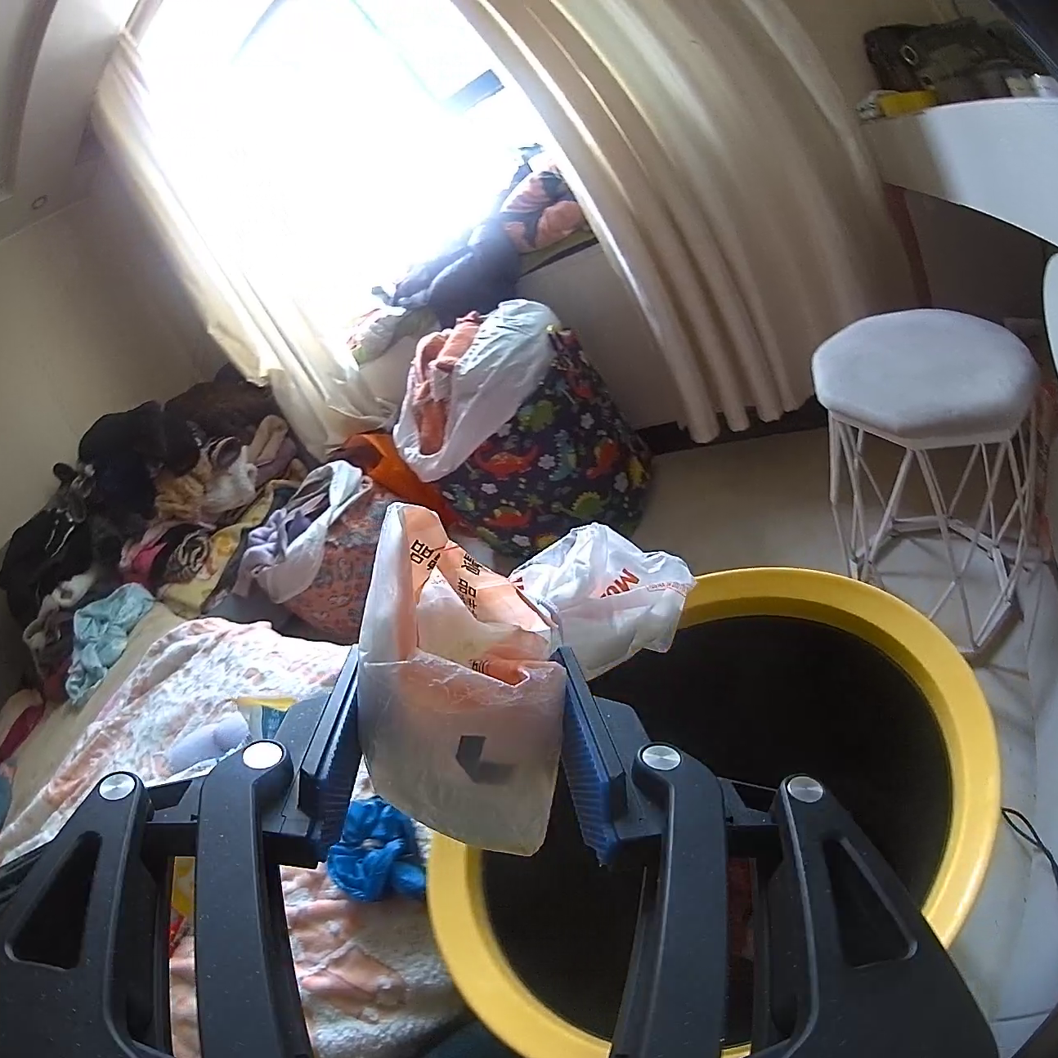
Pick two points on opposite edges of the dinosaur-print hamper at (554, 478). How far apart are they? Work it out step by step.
Physical size ≈ 49.2 cm
Edges: (500, 552), (612, 401)
Size in pixels = √((612 − 500)² + (552 − 401)²) = 188 px
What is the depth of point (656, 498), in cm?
124.3
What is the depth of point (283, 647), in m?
0.56
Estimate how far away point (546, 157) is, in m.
1.04
